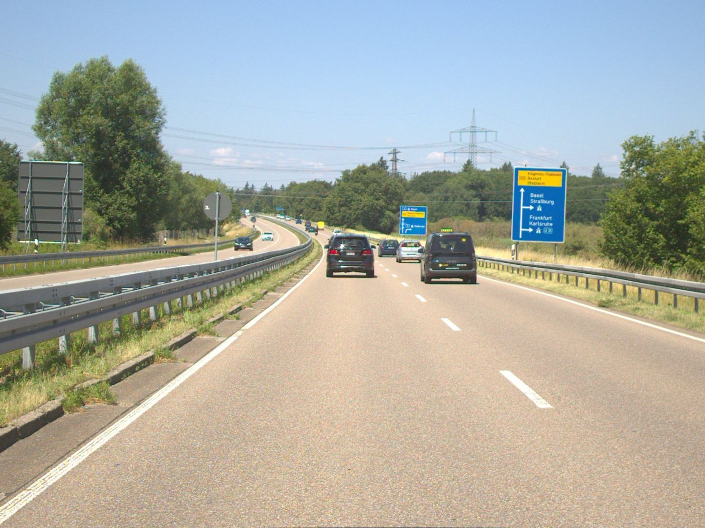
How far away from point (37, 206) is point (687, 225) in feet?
108

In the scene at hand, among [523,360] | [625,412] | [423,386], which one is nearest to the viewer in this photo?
[625,412]

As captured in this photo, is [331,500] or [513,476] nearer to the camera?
[331,500]

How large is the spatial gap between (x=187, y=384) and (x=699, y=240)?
134 feet

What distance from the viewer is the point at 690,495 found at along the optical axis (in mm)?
9158

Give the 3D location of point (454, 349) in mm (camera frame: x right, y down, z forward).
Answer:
(1438, 1205, 21323)

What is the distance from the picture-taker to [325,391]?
1544cm

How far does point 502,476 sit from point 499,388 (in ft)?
19.1

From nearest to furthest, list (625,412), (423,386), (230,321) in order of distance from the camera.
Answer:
(625,412) → (423,386) → (230,321)

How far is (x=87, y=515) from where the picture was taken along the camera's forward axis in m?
8.47

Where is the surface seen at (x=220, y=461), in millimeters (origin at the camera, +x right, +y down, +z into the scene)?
(-912, 1358, 10439)

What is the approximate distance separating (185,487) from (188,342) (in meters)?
11.8

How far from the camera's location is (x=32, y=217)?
2873 inches

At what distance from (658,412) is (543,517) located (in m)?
5.57

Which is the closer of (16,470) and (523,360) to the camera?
(16,470)

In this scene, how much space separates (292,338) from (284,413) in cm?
1026

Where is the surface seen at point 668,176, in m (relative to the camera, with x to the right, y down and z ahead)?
(11.50, -3.17, 54.71)

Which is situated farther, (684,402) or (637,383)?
(637,383)

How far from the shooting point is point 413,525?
8.11 m

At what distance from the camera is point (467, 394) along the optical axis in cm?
1518

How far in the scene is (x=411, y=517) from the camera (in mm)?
8379

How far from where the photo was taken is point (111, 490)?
9199 millimetres

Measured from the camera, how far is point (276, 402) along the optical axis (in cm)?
1440
